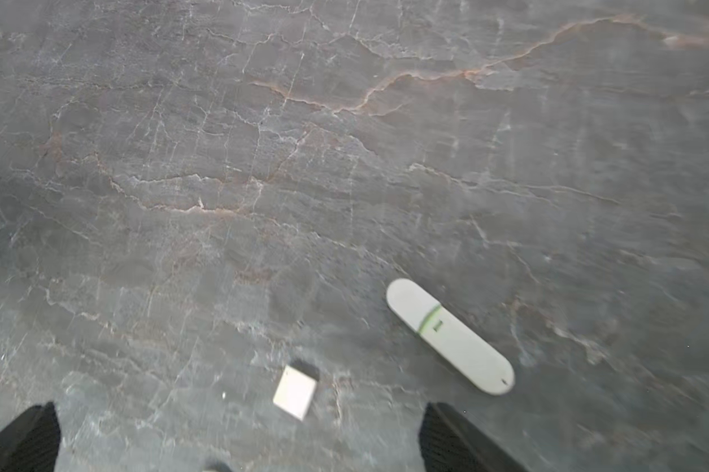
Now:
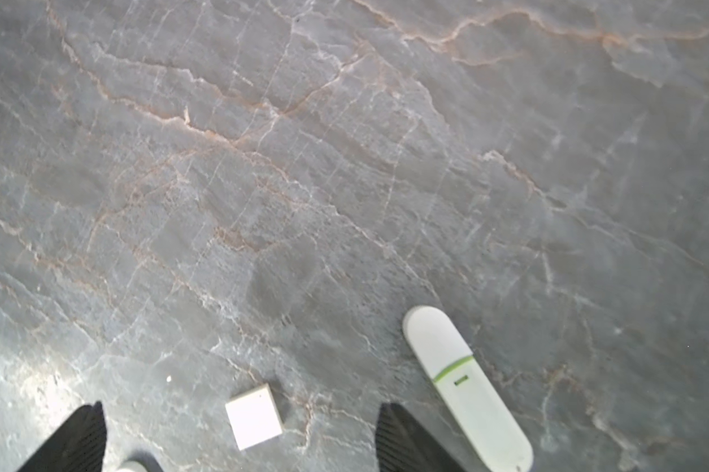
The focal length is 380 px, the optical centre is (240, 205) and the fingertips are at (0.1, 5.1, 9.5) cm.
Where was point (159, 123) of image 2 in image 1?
[183, 213]
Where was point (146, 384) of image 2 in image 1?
[208, 404]
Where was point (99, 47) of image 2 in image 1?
[135, 178]
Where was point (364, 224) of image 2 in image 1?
[339, 239]
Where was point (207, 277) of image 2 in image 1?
[237, 309]
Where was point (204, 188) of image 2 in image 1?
[222, 247]
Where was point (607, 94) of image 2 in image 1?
[479, 105]
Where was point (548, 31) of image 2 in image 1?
[427, 80]
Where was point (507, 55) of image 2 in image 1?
[405, 102]
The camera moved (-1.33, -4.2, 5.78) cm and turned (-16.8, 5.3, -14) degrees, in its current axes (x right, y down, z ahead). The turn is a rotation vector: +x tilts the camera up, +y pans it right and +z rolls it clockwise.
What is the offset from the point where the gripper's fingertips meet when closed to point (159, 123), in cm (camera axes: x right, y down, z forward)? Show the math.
Same point in image 1: (183, 213)
Lens distortion: small, but non-square pixels can throw off triangulation
Depth ≈ 17.7 cm
Right of the camera ≈ -3.8 cm
Down from the camera ≈ -3.6 cm
From the fingertips = (right, down, depth) − fingertips = (-3.8, -3.6, 17.7) − (0.1, 5.1, 9.5) = (-3.9, -8.7, 8.2) cm
Would the fingertips close on that exact spot? no
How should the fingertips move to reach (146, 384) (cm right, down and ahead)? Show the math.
Same point in image 1: (208, 404)
Lens distortion: small
Corrected for the turn = (208, 404) rotated by (16.8, -5.3, 14) degrees = (146, 265)
Disparity in y = 265 − 384 = -119 px
Pixels from centre = 265 − 205 = 60 px
Depth = (focal length × move down − pixels from centre × move ahead) / disparity = (380 × (-4.2) − 60 × 5.78) / (-119) = (-1596 − 346.8) / (-119) = -1942.8 / (-119) = 16.3 cm
Right of the camera ≈ -4.0 cm
Down from the camera ≈ 7.2 cm
From the fingertips = (right, down, depth) − fingertips = (-4.0, 7.2, 16.3) − (0.1, 5.1, 9.5) = (-4.1, 2.1, 6.8) cm
Would the fingertips close on that exact spot? no
